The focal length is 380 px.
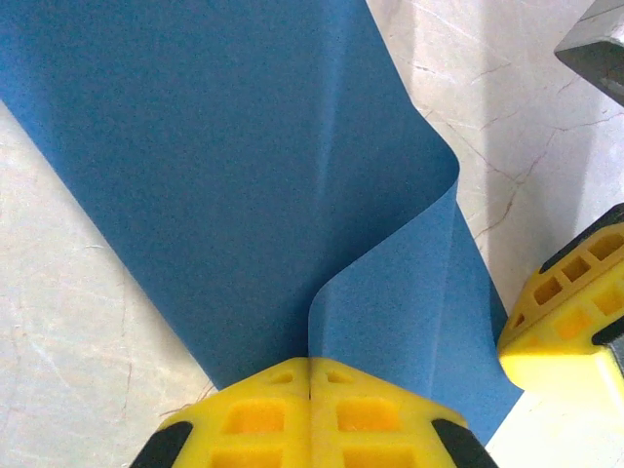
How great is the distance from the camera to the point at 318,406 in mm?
68

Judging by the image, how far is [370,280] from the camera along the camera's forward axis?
105 millimetres

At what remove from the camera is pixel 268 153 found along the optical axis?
0.095 metres

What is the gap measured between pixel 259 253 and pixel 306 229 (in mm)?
14

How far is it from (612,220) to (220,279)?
133 mm

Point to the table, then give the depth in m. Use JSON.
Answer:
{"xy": [58, 323], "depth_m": 0.075}

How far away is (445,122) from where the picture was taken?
0.418 ft

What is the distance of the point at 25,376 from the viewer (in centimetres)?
7.2

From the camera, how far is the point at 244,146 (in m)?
0.092

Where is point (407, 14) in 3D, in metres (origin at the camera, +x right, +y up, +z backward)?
(0.032, 0.070, -0.120)

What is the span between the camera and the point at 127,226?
3.15 inches

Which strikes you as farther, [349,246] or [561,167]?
[561,167]

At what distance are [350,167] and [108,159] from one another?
0.060 m

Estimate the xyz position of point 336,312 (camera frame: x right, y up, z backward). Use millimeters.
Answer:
(8, -20, -100)

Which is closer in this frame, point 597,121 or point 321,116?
point 321,116

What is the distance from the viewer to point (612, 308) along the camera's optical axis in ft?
0.360

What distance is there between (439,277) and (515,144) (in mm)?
67
